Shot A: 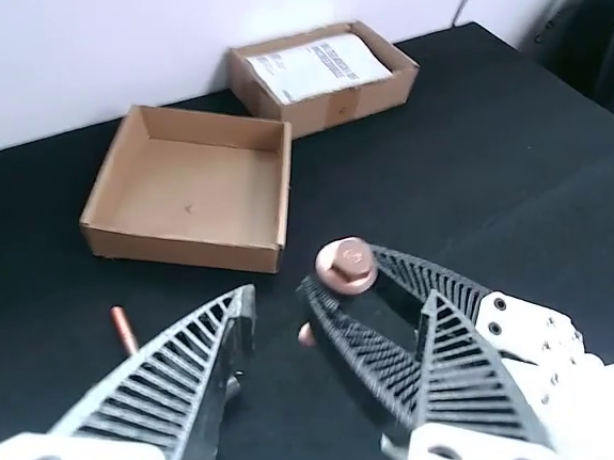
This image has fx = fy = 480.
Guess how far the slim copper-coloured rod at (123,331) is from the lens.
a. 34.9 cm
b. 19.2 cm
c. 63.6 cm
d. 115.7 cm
a. 34.9 cm
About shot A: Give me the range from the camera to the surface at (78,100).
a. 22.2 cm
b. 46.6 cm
b. 46.6 cm
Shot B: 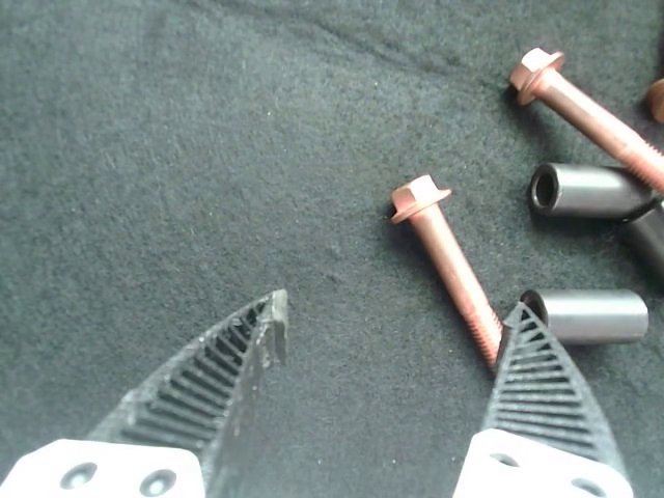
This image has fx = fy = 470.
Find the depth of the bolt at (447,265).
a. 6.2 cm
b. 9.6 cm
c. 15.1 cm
c. 15.1 cm
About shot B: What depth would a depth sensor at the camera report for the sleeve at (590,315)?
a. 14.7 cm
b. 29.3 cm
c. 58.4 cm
a. 14.7 cm
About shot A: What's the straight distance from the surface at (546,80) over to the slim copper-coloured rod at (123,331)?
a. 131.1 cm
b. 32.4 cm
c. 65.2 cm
c. 65.2 cm
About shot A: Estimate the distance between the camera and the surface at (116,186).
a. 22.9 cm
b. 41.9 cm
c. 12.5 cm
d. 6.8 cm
b. 41.9 cm
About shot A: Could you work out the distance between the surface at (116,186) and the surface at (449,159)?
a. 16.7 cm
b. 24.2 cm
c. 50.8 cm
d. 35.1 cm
d. 35.1 cm
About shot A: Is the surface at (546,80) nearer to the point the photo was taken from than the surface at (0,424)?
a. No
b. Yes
a. No
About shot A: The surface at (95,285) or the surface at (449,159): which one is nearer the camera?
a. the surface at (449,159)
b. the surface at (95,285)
b. the surface at (95,285)
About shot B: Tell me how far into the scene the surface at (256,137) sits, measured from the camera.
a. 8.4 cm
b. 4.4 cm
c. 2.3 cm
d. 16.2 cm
d. 16.2 cm
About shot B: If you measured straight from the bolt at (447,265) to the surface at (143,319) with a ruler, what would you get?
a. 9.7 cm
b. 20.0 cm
a. 9.7 cm
